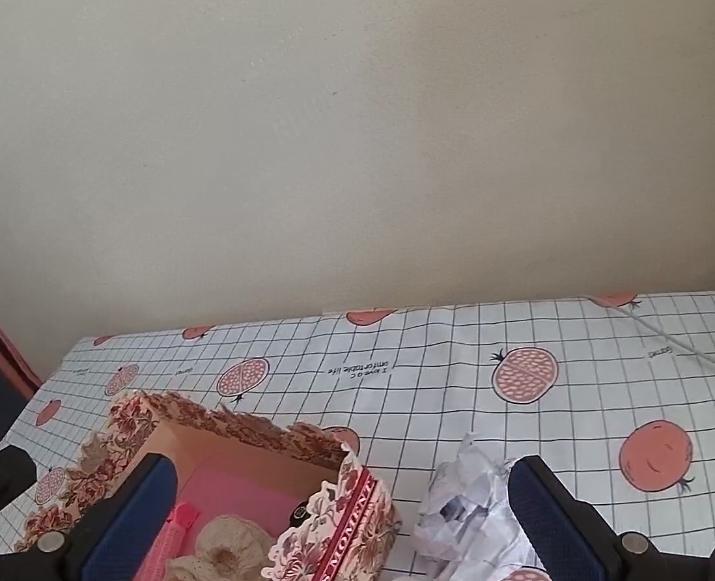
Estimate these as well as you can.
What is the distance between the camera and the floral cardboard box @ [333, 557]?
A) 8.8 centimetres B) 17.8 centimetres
B)

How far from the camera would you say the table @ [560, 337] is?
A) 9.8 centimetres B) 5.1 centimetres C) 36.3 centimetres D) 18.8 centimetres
C)

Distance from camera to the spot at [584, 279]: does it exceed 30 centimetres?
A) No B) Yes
B)

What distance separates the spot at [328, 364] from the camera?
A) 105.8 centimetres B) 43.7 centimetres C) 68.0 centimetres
B)

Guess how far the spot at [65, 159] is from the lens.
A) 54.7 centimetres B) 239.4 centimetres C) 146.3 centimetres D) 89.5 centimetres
A)

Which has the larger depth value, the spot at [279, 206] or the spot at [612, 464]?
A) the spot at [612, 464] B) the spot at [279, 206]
B)

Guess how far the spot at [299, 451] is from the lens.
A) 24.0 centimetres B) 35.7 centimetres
A)

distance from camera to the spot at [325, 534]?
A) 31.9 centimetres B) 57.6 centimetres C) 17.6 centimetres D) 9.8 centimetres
C)

